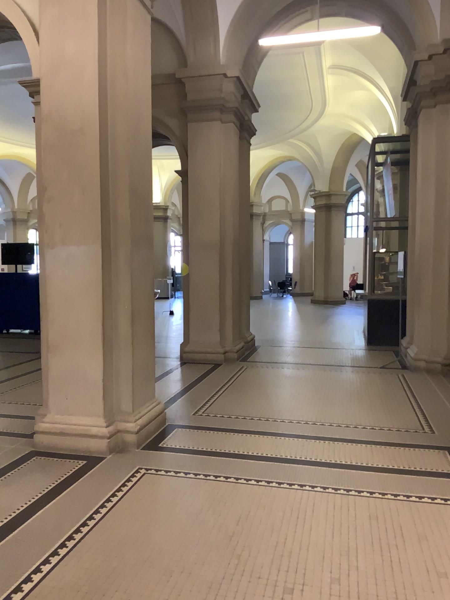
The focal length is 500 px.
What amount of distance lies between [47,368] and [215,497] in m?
1.92

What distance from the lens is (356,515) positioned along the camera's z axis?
313 centimetres

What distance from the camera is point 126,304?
4.32 metres

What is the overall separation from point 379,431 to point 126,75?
12.8 ft

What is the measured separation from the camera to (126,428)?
430 cm

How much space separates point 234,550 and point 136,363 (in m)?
2.04

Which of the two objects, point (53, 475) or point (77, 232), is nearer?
point (53, 475)

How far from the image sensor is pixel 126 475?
3729 millimetres

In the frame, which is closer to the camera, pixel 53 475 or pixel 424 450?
pixel 53 475

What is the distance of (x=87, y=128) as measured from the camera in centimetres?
416

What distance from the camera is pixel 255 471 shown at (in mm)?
3820

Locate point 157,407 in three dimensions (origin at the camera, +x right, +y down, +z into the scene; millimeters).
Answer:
(-629, 1073, 4676)

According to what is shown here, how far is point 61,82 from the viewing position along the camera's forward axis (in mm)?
4156

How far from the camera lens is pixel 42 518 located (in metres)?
3.09

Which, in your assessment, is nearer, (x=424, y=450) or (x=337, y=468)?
(x=337, y=468)

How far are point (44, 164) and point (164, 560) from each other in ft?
10.6

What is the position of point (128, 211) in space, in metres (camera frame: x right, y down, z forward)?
(-0.81, -0.71, 4.27)

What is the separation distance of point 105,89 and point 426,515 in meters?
4.02

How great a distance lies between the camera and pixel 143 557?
267 centimetres

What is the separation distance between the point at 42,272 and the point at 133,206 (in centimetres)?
98

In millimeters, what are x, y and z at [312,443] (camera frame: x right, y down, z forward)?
(778, 1328, 4426)
